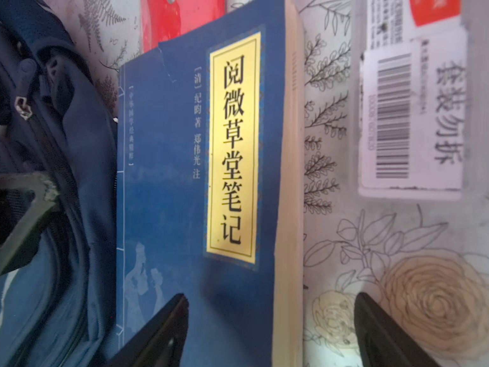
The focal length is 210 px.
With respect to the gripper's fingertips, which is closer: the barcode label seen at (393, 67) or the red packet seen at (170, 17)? barcode label
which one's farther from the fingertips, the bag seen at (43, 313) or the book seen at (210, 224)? bag
